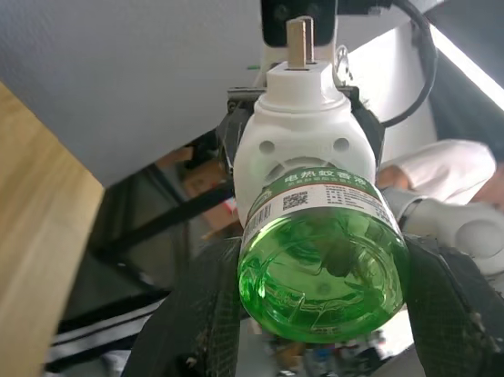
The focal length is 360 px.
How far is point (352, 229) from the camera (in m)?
0.082
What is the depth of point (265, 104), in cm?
12.4
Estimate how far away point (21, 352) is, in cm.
30.0
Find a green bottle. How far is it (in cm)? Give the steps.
Location: (324, 261)
Endpoints: (323, 168), (323, 342)
Apparent span = 342 - 168 = 174 px
Physical span: about 4.5 cm
Depth = focal length * physical span / apparent span = 360 * 4.5 / 174 = 9.3 cm
